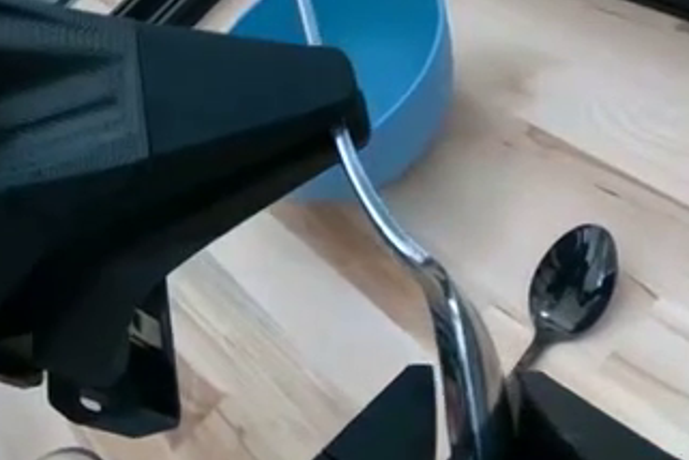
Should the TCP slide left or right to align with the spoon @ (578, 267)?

Confirmed: right.

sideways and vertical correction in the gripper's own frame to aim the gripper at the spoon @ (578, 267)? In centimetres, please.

In gripper coordinates, pointing the fingers straight at the spoon @ (578, 267) calls for a shift of 6.5 cm right and 5.0 cm down.

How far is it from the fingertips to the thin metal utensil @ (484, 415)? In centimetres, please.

Around 1.1 cm to the thin metal utensil @ (484, 415).

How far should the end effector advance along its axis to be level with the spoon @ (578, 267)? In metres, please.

Still 0.201 m.

